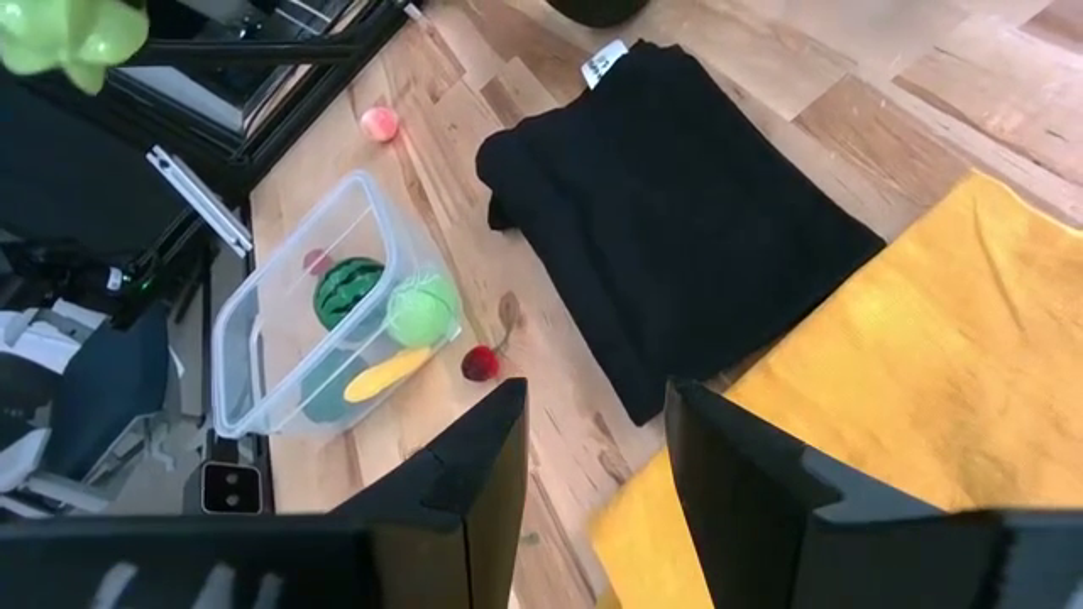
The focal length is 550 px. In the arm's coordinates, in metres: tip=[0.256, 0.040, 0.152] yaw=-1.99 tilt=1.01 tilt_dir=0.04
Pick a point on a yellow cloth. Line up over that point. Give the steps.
Yellow cloth: at (923, 378)
Going straight down, the gripper lands at: (797, 502)
Offset right in the picture ≈ 0.056 m
Offset up in the picture ≈ 0.042 m
Picture right, in the arm's axes = (cos(yaw), sin(yaw)) = (cos(-1.99), sin(-1.99)) = (-0.407, -0.913)
Picture up, in the arm's axes = (-sin(yaw), cos(yaw)) = (0.913, -0.407)
Move = offset right × picture right + offset up × picture up = 0.056 × (-0.407, -0.913) + 0.042 × (0.913, -0.407) = (0.016, -0.068) m
Goal = tip + move = (0.256, 0.040) + (0.016, -0.068) = (0.272, -0.028) m
Distance to move = √(0.016² + (-0.068)²) = 0.070 m
Already lined up (within 0.02 m)? 0.070 ≥ 0.02, so no
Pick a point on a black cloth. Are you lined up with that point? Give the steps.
Black cloth: at (694, 244)
Going straight down, the gripper lands at: (797, 502)
Offset right in the picture ≈ -0.024 m
Offset up in the picture ≈ 0.132 m
Picture right, in the arm's axes = (cos(yaw), sin(yaw)) = (cos(-1.99), sin(-1.99)) = (-0.407, -0.913)
Picture up, in the arm's axes = (-sin(yaw), cos(yaw)) = (0.913, -0.407)
Move = offset right × picture right + offset up × picture up = -0.024 × (-0.407, -0.913) + 0.132 × (0.913, -0.407) = (0.130, -0.032) m
Goal = tip + move = (0.256, 0.040) + (0.130, -0.032) = (0.386, 0.008) m
Distance to move = √(0.130² + (-0.032)²) = 0.134 m
Lined up (within 0.02 m)? 0.134 ≥ 0.02, so no
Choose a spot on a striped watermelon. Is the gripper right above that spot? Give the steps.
Striped watermelon: at (347, 281)
Going straight down, the gripper lands at: (797, 502)
Offset right in the picture ≈ -0.247 m
Offset up in the picture ≈ 0.159 m
Picture right, in the arm's axes = (cos(yaw), sin(yaw)) = (cos(-1.99), sin(-1.99)) = (-0.407, -0.913)
Picture up, in the arm's axes = (-sin(yaw), cos(yaw)) = (0.913, -0.407)
Move = offset right × picture right + offset up × picture up = -0.247 × (-0.407, -0.913) + 0.159 × (0.913, -0.407) = (0.246, 0.161) m
Goal = tip + move = (0.256, 0.040) + (0.246, 0.161) = (0.502, 0.201) m
Distance to move = √(0.246² + 0.161²) = 0.294 m
Lined up (within 0.02 m)? 0.294 ≥ 0.02, so no
